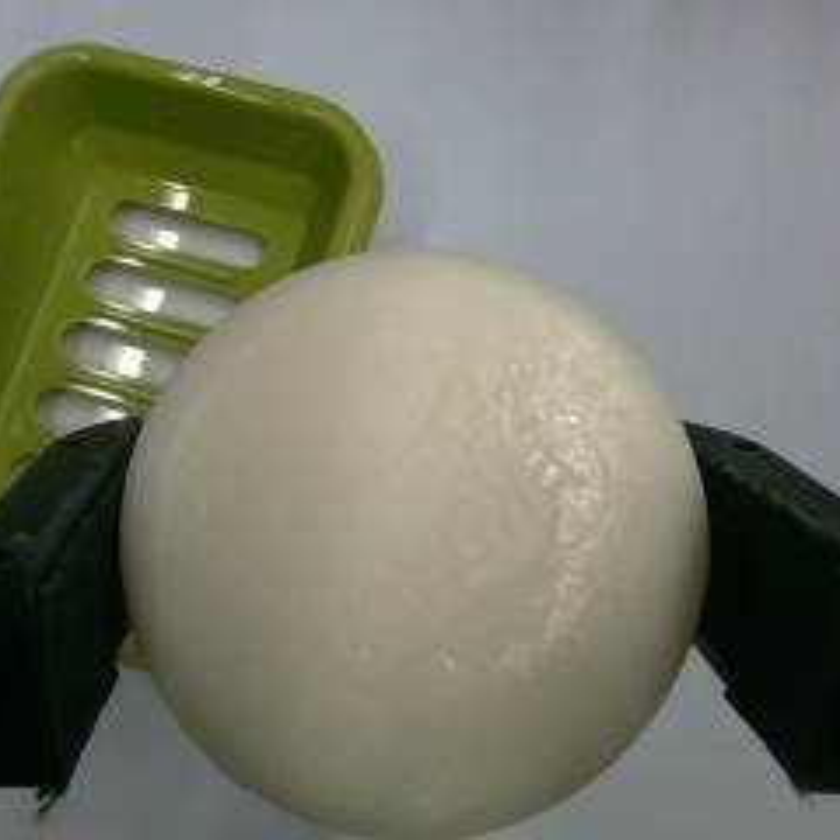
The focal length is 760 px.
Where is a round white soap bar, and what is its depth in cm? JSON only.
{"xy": [418, 523], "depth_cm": 7.4}
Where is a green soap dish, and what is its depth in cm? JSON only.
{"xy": [166, 183], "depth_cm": 20.0}
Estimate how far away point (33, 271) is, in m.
0.193
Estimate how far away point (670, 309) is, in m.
0.200
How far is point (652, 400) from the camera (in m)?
0.080
